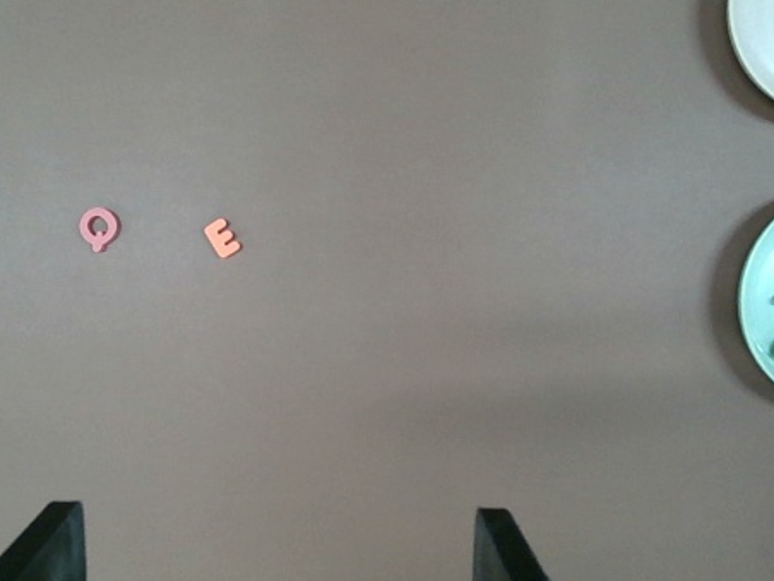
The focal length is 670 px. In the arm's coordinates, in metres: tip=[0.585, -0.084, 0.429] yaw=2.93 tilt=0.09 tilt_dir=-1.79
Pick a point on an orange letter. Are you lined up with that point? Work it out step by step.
Orange letter: pixel (223, 242)
Going straight down, the gripper lands at: (311, 358)
Error right in the image ≈ -0.076 m
Error up in the image ≈ 0.103 m
Image right, in the arm's axes = (cos(yaw), sin(yaw)) = (cos(2.93), sin(2.93)) = (-0.978, 0.210)
Image up, in the arm's axes = (-sin(yaw), cos(yaw)) = (-0.210, -0.978)
Move = error right * image right + error up * image up = -0.076 * (-0.978, 0.210) + 0.103 * (-0.210, -0.978) = (0.053, -0.117) m
New position = tip + move = (0.585, -0.084) + (0.053, -0.117) = (0.638, -0.201) m
Distance to move = sqrt(0.053^2 + (-0.117)^2) = 0.128 m
Lined up (within 0.02 m)? 0.128 >= 0.02, so no
